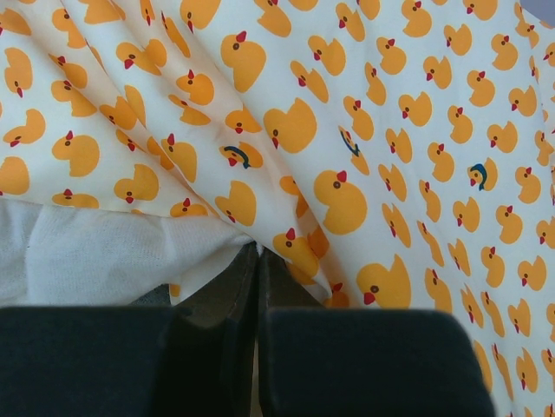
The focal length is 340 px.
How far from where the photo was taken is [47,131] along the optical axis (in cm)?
12.2

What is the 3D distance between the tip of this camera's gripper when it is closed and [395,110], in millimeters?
96

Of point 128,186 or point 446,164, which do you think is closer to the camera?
point 128,186

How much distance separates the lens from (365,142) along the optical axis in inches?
5.70

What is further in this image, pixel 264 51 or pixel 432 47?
pixel 432 47

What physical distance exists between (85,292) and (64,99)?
0.072 meters

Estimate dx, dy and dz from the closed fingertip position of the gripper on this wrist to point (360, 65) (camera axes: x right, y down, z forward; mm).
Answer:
(46, -85, 7)

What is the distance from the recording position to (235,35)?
0.391ft

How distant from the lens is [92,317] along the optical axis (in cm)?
3.3

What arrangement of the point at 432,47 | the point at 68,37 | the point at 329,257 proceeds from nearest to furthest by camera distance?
the point at 329,257, the point at 68,37, the point at 432,47

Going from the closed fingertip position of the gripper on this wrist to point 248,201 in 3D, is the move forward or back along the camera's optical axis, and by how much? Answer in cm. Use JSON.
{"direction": "back", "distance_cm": 3.0}

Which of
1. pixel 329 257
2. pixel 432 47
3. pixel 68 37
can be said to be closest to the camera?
pixel 329 257

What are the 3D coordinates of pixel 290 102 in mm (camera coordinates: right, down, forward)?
(6, -36, 118)

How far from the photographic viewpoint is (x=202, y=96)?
0.134 m

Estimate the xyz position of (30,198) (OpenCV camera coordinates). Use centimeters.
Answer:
(-8.8, -0.3, 12.0)

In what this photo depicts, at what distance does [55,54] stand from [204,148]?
0.078 metres

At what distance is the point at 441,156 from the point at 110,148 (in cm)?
15.4

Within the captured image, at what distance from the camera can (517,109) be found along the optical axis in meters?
0.176

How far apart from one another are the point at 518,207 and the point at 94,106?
8.02 inches

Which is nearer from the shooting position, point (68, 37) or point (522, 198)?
point (68, 37)

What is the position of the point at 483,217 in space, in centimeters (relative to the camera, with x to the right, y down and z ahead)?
(10.6, 0.6, 17.0)

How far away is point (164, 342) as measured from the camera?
0.032 m

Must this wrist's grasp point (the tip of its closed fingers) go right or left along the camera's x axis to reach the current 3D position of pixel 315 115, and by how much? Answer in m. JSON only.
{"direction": "right", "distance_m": 0.020}

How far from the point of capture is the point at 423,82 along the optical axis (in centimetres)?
17.2

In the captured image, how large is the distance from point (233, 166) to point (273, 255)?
0.035m

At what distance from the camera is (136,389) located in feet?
0.094

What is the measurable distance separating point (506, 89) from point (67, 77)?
8.24 inches
